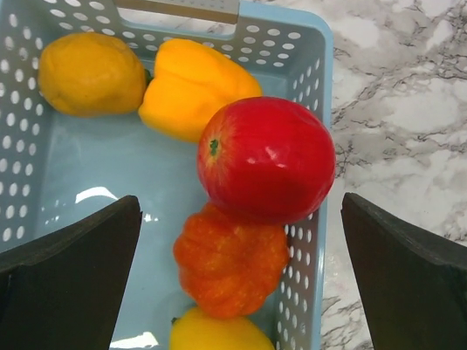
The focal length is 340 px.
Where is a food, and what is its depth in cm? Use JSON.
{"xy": [195, 81], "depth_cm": 22.4}
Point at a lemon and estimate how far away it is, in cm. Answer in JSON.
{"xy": [203, 339], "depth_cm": 22.4}
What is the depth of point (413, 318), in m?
0.083
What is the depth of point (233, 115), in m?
0.183
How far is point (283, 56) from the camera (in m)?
0.270
